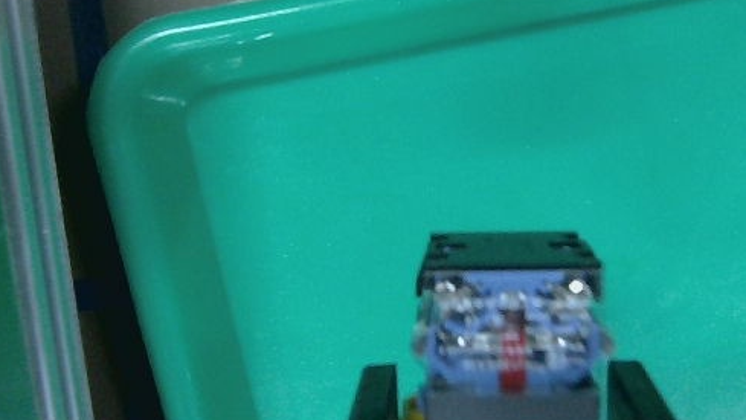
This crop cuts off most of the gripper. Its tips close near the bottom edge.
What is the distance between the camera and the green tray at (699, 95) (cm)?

24.6 cm

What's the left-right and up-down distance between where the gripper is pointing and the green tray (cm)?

right by 7.4 cm, then up by 6.6 cm

